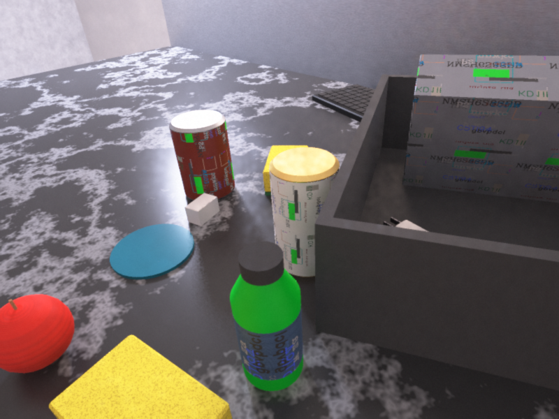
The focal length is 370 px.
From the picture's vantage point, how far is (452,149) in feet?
1.449

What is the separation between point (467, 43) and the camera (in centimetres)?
71.3

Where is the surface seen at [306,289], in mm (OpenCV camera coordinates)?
(27, 81, 380)

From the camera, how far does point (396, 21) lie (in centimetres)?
79.7

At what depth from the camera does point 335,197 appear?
29.8cm

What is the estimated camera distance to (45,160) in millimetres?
680

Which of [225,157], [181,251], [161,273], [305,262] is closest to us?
[305,262]

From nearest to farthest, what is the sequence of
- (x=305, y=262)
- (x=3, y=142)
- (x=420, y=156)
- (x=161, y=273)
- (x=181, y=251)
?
1. (x=305, y=262)
2. (x=161, y=273)
3. (x=181, y=251)
4. (x=420, y=156)
5. (x=3, y=142)

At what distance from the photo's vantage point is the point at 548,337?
257mm

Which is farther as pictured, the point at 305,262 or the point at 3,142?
the point at 3,142

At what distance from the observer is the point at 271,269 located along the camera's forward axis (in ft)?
0.779

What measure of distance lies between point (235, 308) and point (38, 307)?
0.175 meters

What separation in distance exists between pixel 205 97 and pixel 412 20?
0.497m

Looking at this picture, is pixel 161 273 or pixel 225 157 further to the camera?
pixel 225 157

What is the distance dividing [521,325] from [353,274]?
118 mm

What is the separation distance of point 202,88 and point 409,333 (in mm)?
875

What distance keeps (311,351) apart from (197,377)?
97 mm

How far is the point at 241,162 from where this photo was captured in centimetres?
62.5

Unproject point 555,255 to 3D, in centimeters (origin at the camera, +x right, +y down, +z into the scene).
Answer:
(16.9, 2.8, 22.9)

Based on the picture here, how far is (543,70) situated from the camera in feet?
1.213

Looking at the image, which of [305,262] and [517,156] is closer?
[305,262]

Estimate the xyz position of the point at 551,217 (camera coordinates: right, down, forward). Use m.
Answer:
(0.325, 0.010, 0.448)

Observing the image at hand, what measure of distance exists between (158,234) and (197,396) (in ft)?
0.800
